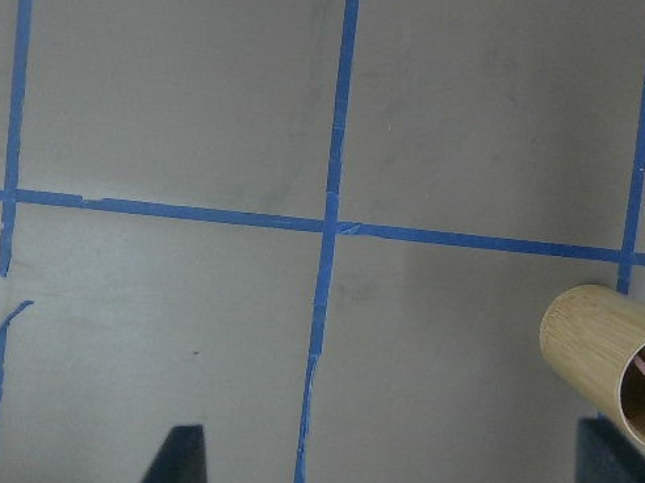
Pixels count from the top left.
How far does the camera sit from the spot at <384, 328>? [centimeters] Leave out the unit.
48.7
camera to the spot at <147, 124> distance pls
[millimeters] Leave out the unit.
468
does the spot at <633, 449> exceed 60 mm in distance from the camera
Yes.
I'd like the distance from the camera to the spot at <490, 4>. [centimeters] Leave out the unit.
45.7
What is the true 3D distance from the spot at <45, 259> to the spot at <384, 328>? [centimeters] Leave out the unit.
26.9
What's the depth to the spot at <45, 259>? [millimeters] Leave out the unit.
480
